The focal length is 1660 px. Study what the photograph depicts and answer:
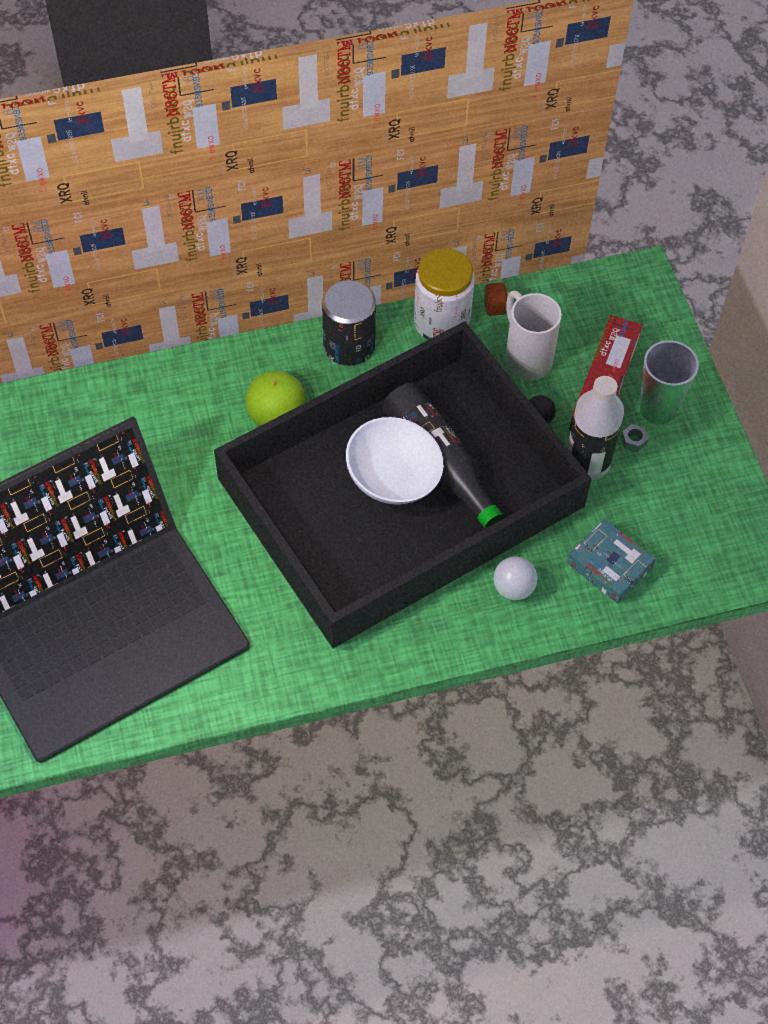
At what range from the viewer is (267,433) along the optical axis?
2224mm

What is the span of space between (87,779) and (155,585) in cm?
83.7

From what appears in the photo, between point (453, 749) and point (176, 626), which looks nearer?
point (176, 626)

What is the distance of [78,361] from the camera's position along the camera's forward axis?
2.781 m

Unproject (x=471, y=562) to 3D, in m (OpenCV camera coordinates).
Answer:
(0.115, 0.066, 2.179)

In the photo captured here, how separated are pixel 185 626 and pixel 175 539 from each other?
129 mm

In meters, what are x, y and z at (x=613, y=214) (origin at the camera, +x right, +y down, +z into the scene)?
(0.488, -0.632, 3.533)

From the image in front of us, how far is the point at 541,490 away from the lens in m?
2.261

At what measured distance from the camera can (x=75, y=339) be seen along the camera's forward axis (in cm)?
272.8

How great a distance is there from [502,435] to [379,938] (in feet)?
3.113

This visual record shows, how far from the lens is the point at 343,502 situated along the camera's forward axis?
2.247 metres

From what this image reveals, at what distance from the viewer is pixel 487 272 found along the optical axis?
113.09 inches

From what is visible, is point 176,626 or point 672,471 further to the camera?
point 672,471

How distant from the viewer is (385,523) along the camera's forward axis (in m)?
2.232

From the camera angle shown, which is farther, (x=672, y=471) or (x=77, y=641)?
(x=672, y=471)

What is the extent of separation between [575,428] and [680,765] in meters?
0.950

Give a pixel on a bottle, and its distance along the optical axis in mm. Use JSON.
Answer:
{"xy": [451, 449], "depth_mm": 2221}

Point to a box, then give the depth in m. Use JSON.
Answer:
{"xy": [610, 561], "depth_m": 2.179}

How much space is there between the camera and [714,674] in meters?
3.007
